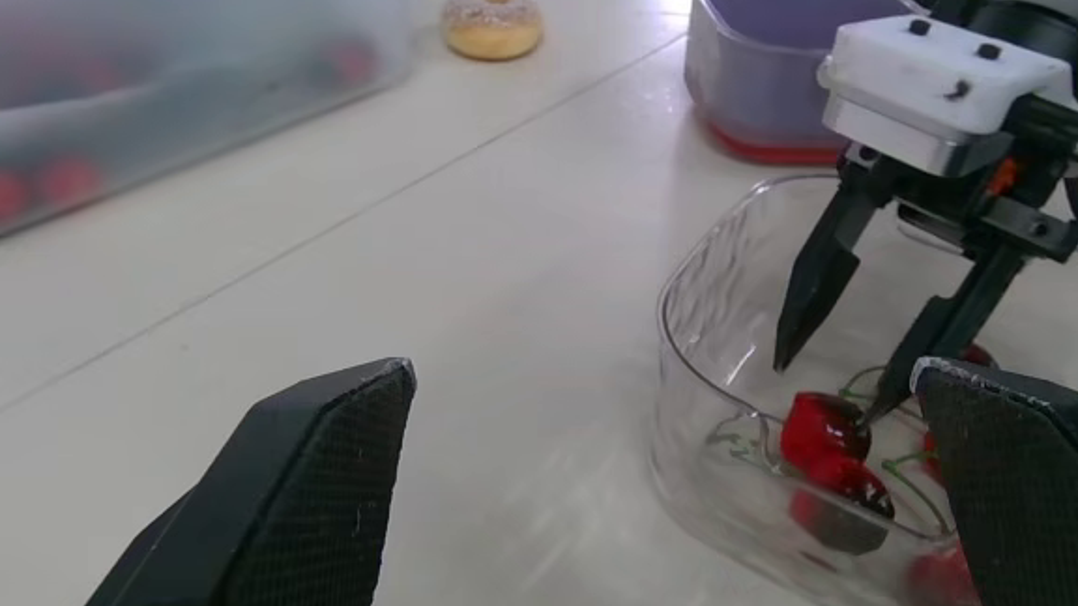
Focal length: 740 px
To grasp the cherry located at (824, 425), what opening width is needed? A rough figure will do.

~3 centimeters.

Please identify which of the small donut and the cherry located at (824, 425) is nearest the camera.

The cherry.

